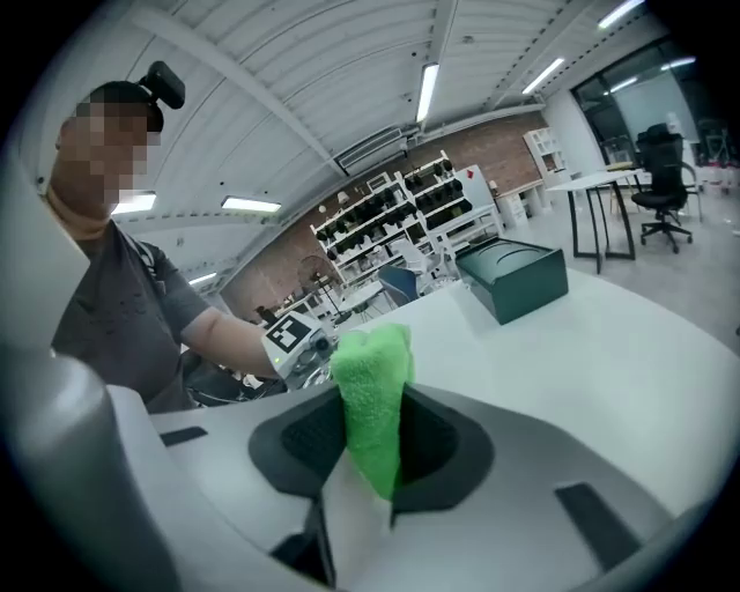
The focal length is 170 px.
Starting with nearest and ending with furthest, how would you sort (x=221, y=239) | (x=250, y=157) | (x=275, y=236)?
(x=250, y=157), (x=221, y=239), (x=275, y=236)

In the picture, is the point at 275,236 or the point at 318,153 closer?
the point at 318,153

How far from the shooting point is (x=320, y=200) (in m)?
3.747

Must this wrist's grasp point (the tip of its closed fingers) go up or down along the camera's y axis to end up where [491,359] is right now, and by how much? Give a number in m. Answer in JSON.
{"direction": "down", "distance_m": 0.037}

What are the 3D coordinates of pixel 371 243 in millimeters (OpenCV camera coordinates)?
(-60, -1071, 3445)

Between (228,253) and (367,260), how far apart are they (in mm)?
3827

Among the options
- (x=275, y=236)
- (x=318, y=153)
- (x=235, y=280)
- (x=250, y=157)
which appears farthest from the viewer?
(x=235, y=280)

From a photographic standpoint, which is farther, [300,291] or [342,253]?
[300,291]

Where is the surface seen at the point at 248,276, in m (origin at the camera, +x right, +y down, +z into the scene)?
(-3.956, -0.601, 4.731)

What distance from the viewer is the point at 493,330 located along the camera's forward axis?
10.09 inches

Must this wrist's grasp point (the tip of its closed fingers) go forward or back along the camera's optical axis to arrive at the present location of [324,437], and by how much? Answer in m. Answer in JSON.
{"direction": "back", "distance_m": 0.028}

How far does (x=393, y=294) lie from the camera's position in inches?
39.27

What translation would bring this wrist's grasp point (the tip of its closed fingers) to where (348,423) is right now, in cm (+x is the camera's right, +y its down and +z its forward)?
(-0.7, 1.4, -2.7)

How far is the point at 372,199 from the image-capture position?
124.85 inches

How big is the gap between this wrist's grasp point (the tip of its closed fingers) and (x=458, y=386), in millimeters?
171

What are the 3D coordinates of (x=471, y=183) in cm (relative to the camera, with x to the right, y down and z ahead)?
(187.2, -219.5, 278.4)

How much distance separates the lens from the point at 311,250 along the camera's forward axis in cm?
424.0

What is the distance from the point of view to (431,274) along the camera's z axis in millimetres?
2546

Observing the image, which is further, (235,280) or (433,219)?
(235,280)

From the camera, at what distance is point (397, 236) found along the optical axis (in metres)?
3.389

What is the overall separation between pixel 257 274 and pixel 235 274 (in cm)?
80.9

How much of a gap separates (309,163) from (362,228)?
1.596 metres

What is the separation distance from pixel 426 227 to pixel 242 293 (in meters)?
5.782

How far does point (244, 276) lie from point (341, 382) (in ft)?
20.451

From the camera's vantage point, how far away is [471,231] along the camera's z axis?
201.3 centimetres

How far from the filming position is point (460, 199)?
292.0 cm

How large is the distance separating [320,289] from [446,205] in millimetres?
3275
